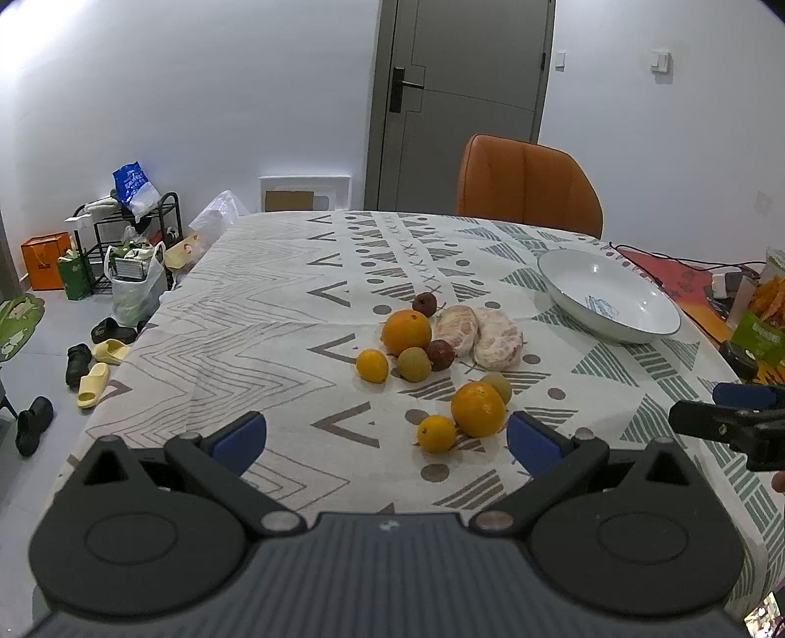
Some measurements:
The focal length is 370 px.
[request] Would a ruler show the small orange fruit located at column 407, row 329 as wider than 1 inch? (yes/no)
[reply] yes
[request] Is the dull green-brown round fruit located at column 412, row 362's width bigger than 2 inches? (yes/no)
[reply] no
[request] Say how far the black rack located at column 170, row 202 is from the small orange fruit located at column 407, row 329.
[reply] Best guess: 73.5 inches.
[request] In this image, which is closer: the black rack or the dull green-brown round fruit located at column 412, row 362?
[reply] It's the dull green-brown round fruit.
